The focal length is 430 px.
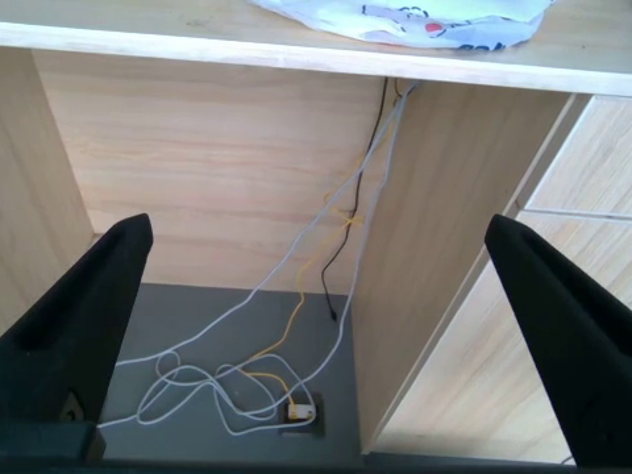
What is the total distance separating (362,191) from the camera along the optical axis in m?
1.025

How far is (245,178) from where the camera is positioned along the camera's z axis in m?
0.995

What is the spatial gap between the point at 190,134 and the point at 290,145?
0.714ft

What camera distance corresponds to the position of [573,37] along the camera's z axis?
0.420 meters

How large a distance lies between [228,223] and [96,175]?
34.1 cm

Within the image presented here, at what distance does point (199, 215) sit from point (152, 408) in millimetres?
535

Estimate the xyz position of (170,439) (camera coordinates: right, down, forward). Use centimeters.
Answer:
(-37.8, 52.3, 105.7)

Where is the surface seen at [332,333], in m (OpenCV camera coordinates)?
(0.045, 0.295, 1.284)

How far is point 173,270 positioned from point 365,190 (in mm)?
653

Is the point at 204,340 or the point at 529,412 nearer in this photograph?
the point at 529,412

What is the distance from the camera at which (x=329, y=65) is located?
0.382 metres

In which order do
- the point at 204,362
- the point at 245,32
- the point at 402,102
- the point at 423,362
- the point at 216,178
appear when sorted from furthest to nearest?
the point at 204,362 → the point at 216,178 → the point at 402,102 → the point at 423,362 → the point at 245,32

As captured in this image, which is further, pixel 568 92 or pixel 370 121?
pixel 370 121

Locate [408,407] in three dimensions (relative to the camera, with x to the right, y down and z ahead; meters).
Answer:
(0.178, 0.332, 0.827)

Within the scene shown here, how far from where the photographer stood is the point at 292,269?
1259 mm

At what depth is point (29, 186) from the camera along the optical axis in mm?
824

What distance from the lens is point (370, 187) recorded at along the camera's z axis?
1.014 m

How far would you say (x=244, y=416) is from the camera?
3.632 feet

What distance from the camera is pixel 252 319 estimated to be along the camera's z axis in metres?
1.287

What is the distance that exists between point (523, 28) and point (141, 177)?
858 mm

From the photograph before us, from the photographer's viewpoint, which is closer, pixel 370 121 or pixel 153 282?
pixel 370 121

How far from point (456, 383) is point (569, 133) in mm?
486

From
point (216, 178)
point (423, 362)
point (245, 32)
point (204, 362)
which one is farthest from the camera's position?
point (204, 362)
